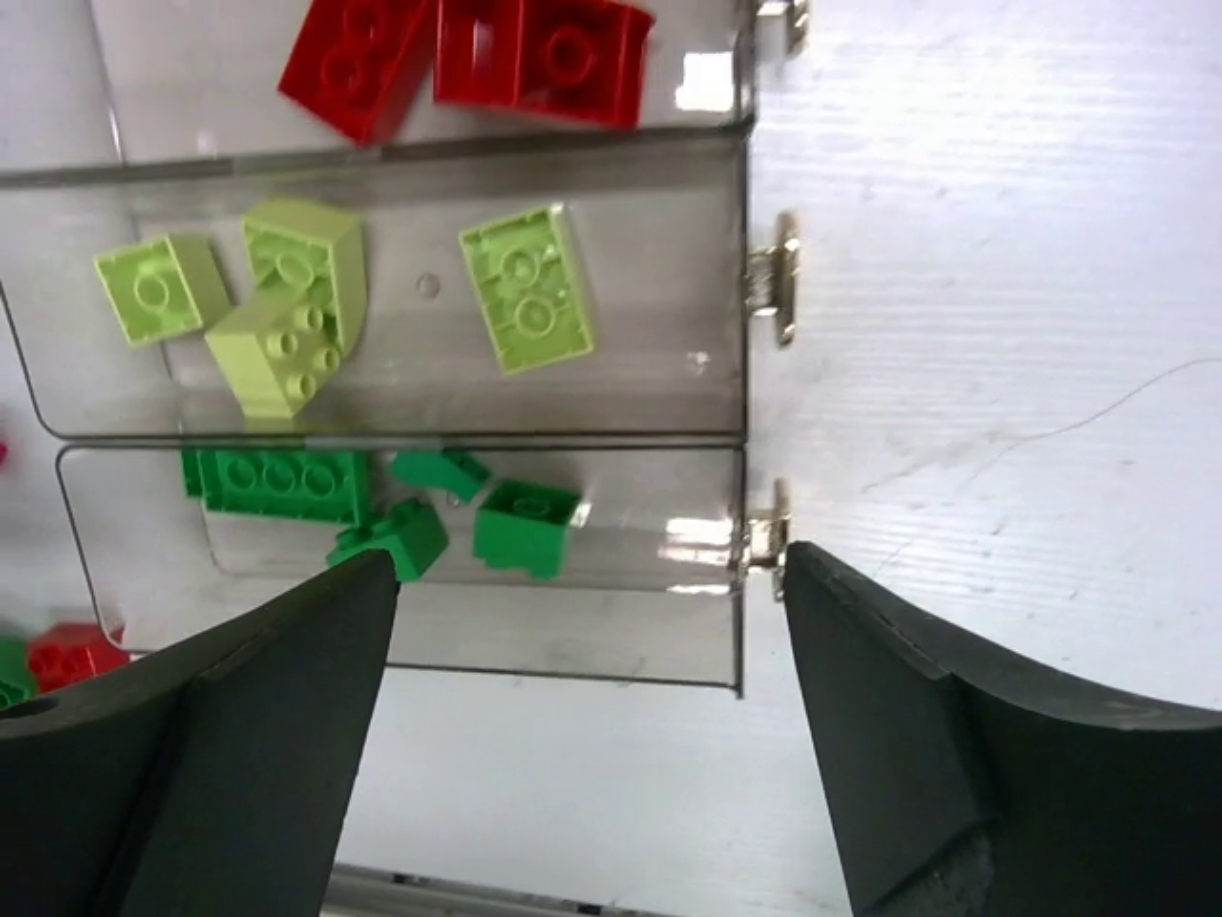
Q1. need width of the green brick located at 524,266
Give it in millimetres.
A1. Roughly 35 mm.

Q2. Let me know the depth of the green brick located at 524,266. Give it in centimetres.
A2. Roughly 24.3 cm from the viewpoint.

